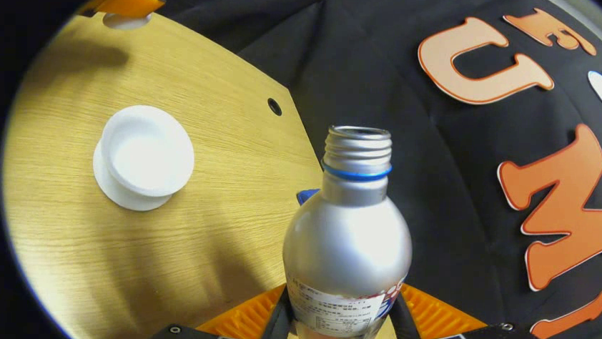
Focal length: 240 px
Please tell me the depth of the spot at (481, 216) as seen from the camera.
Maybe 33.8 cm.
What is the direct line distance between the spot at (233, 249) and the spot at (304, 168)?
Best guess: 29.6 cm.
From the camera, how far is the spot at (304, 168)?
About 49.5 cm from the camera.
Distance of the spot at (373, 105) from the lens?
Close to 49.9 cm.
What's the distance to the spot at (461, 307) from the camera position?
Roughly 32.7 cm.
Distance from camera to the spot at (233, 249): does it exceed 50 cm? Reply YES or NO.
NO
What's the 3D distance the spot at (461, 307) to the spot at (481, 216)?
25.1 cm
